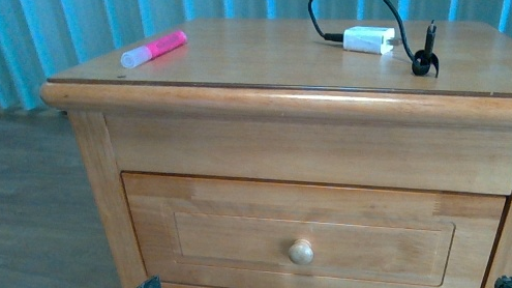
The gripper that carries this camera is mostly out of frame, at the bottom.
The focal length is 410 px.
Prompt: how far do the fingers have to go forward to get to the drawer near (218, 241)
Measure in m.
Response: 0.282 m

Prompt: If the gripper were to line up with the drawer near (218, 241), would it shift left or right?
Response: left

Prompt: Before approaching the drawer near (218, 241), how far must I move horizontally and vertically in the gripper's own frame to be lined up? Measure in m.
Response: 0.087 m to the left and 0.196 m down

